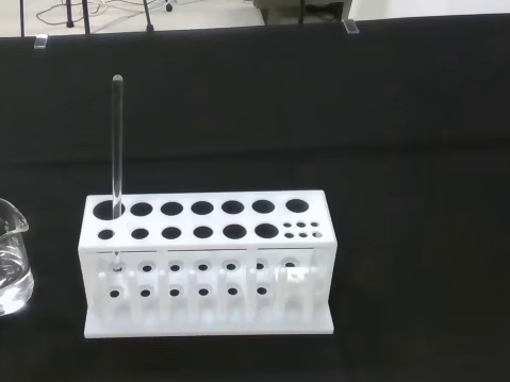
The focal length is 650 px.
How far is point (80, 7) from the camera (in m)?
2.801
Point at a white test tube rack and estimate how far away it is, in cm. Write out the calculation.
Pixel: (206, 261)
Opposite edges: (81, 266), (335, 261)
Apparent size = sqrt((335 - 81)**2 + (266 - 261)**2) = 254 px
Physical size ~ 22.7 cm
Distance = focal length * physical size / apparent size = 650 * 22.7 / 254 = 58.1 cm
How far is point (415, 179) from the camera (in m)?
0.764
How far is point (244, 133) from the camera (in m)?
0.841
